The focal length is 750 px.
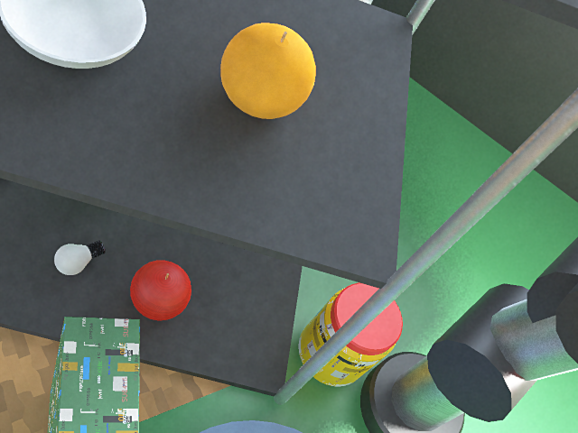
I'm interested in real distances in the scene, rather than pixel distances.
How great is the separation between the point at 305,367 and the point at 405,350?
21.5 centimetres

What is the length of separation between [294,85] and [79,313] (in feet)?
1.239

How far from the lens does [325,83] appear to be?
693 millimetres

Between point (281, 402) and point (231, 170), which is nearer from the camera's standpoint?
point (231, 170)

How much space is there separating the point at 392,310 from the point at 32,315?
38.4 centimetres

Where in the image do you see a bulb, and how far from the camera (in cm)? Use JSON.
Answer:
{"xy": [77, 256], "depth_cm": 80.9}

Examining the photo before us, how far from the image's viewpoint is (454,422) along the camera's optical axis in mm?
864

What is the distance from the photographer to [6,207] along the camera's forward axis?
33.37 inches

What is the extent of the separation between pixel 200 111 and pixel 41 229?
316 mm

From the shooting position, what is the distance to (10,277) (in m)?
0.808

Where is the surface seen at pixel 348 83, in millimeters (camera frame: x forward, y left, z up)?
(703, -55, 124)

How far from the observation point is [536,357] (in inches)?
25.46

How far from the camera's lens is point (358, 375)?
0.851 meters

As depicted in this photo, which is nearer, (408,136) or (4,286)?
(4,286)

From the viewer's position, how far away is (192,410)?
81.0 centimetres

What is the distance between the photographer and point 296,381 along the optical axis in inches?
30.90

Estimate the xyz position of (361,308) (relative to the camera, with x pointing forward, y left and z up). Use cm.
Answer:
(64.4, -6.2, -7.9)

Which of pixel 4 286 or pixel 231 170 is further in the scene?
pixel 4 286
